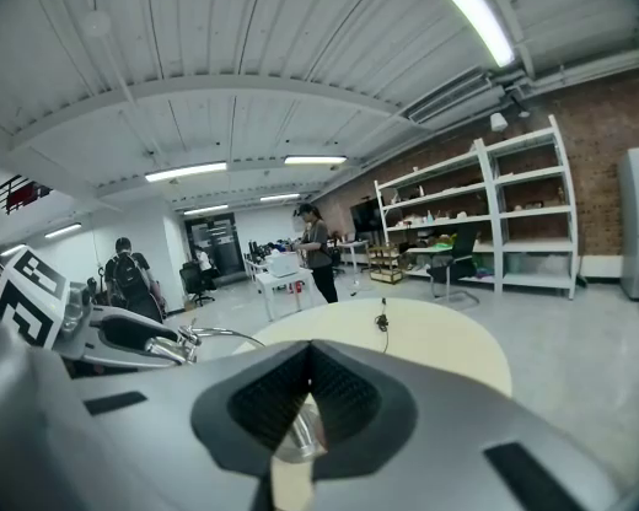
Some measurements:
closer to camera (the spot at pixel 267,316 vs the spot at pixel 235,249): the spot at pixel 267,316
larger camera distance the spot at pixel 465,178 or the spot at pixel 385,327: the spot at pixel 465,178
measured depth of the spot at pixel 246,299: 12.8 ft
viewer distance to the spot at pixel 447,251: 7.8 ft
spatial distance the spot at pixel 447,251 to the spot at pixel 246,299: 12.9 ft
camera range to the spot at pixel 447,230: 9.2 ft
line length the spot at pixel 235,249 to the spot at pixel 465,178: 18.3 ft
